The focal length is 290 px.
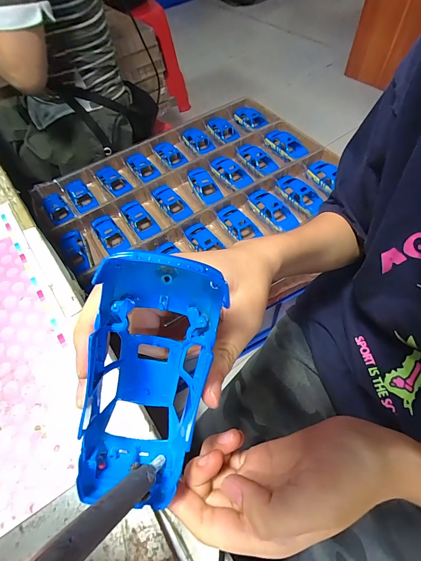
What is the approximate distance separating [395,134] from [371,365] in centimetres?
26.0

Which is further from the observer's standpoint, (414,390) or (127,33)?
(127,33)

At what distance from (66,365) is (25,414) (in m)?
0.045

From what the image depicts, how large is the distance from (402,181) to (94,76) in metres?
0.721

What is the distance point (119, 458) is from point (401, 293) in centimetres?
30.2

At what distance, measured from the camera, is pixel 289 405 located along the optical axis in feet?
1.266

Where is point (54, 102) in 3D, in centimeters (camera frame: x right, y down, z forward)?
(-37.1, -42.4, 67.9)

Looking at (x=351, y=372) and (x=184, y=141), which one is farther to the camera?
(x=184, y=141)

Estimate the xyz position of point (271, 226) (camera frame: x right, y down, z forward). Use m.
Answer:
(0.126, -0.113, 0.592)

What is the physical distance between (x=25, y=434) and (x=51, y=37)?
0.706m

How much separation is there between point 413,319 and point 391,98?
212 mm

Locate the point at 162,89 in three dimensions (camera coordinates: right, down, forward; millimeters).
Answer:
(-191, -759, 1137)

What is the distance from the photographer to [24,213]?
0.350 meters

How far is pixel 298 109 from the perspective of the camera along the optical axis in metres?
1.747

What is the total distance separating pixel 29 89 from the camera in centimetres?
56.1

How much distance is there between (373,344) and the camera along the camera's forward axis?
13.91 inches

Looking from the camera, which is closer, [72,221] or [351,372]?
[351,372]

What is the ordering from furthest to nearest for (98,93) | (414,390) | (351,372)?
1. (98,93)
2. (351,372)
3. (414,390)

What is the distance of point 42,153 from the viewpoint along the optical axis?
0.765 meters

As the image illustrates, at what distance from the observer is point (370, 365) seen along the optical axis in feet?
1.149

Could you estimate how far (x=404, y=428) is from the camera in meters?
0.314

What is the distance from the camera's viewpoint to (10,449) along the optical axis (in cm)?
21.4

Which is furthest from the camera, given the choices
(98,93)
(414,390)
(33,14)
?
(98,93)
